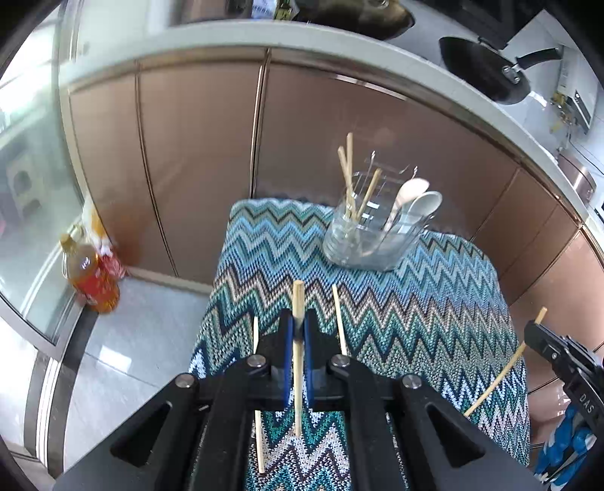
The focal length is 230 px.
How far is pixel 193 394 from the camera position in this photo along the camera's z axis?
6.3 centimetres

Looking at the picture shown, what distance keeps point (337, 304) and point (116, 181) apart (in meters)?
0.599

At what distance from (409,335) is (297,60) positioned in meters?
0.454

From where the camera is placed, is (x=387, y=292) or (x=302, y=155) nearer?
(x=387, y=292)

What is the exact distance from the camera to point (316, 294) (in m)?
0.329

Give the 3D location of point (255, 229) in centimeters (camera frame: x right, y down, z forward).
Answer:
(-7.3, -4.3, 38.4)

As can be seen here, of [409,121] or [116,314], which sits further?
[116,314]

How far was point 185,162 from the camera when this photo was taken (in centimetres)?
41.3

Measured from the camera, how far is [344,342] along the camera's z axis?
0.286 metres

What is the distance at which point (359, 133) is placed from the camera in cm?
35.4

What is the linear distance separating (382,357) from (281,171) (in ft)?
1.193

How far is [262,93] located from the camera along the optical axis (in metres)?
0.311

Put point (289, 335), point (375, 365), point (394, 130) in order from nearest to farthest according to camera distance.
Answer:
point (289, 335), point (375, 365), point (394, 130)

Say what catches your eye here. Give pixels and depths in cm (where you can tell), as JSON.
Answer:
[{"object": "zigzag cloth", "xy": [415, 314], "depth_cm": 32.9}, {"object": "clear holder", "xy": [372, 244]}]

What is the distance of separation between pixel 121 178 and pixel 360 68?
575 mm

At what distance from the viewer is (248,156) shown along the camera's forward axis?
1.328ft

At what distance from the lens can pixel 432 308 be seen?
34.1 centimetres

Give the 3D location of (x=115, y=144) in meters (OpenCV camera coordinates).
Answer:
(-0.423, -0.253, 0.364)
